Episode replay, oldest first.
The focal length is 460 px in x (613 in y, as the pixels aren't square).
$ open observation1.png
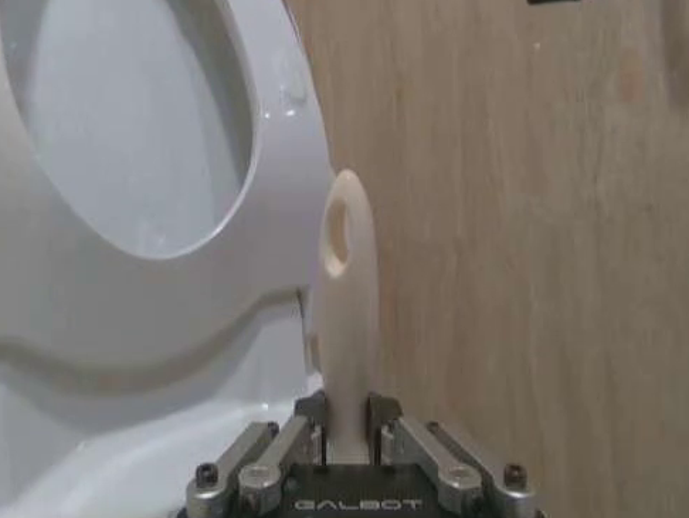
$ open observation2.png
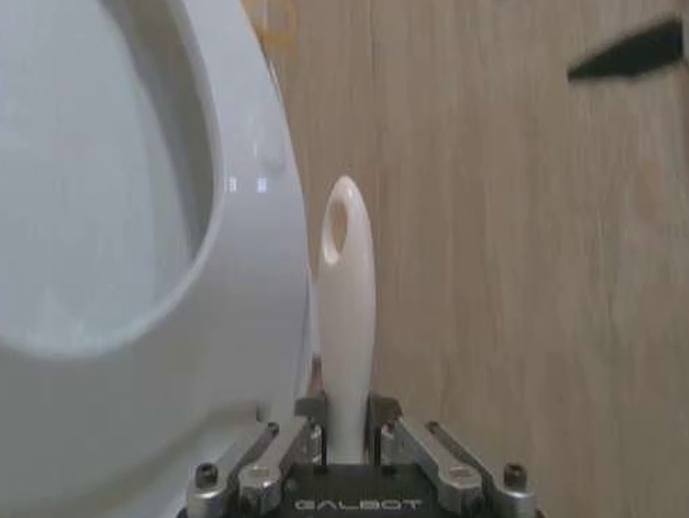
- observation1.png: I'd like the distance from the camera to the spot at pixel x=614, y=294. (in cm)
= 60.2
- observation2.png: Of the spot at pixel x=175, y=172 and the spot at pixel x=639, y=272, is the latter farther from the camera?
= yes
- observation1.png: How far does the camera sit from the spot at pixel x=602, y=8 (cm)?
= 60.3
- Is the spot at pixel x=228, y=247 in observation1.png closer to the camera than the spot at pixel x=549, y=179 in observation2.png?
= yes
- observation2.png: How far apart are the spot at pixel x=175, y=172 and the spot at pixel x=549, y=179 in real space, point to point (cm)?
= 45.5
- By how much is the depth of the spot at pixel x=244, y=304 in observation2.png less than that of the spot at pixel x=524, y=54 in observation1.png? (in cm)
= 34.2
